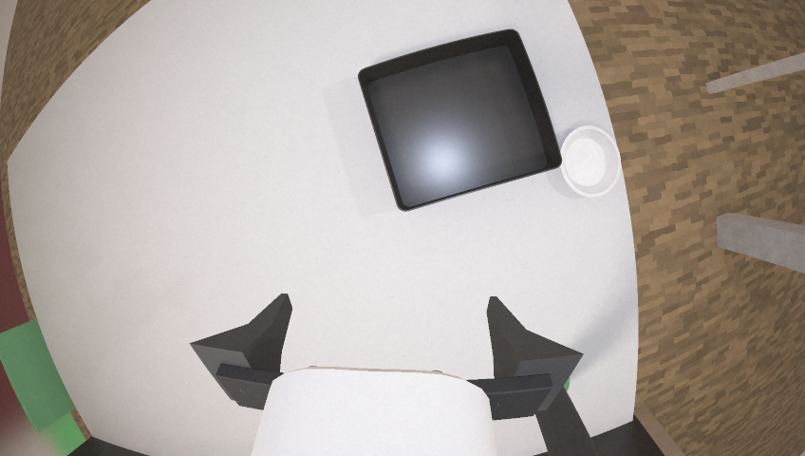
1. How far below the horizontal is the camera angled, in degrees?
80°.
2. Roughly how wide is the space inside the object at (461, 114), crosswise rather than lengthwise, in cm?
18 centimeters.
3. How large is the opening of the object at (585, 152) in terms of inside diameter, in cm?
9 centimeters.
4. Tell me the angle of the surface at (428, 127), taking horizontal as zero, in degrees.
0°.
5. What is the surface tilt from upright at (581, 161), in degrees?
90°.
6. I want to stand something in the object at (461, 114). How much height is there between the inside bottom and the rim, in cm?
5 centimeters.
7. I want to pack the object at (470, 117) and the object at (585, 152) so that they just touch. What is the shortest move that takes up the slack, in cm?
1 centimeter.
